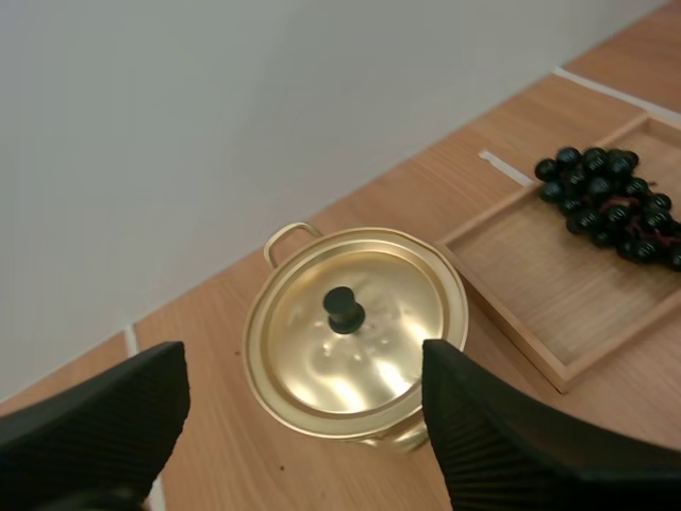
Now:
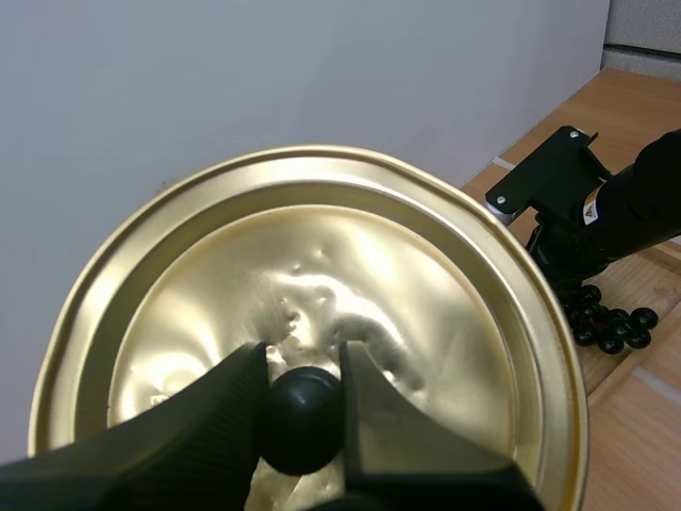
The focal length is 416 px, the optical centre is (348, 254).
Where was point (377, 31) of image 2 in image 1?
out of view
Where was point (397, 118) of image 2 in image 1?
out of view
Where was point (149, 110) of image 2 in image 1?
out of view
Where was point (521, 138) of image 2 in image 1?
[592, 49]
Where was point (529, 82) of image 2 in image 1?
out of view
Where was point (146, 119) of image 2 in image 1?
out of view
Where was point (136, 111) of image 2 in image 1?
out of view
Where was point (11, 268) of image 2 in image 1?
out of view
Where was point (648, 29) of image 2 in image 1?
out of view
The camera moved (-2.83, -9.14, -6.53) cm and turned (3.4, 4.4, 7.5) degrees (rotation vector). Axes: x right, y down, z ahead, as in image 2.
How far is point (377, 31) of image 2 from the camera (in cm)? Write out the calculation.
In image 1: out of view, so can't triangulate
Estimated depth ≈ 39.3 cm
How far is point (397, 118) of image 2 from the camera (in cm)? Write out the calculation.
In image 1: out of view, so can't triangulate
Estimated depth ≈ 46.6 cm
